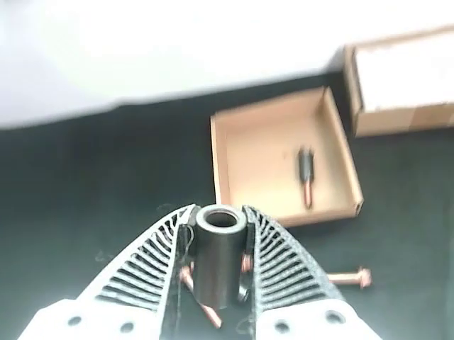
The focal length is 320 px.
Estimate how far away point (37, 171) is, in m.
0.54
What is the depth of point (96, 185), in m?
0.49
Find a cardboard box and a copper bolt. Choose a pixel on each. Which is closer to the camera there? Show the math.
Cardboard box: at (257, 138), depth ≈ 43.6 cm
Copper bolt: at (362, 278), depth ≈ 32.4 cm
Compare the depths: 32.4 < 43.6
Answer: copper bolt
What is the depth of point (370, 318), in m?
0.32
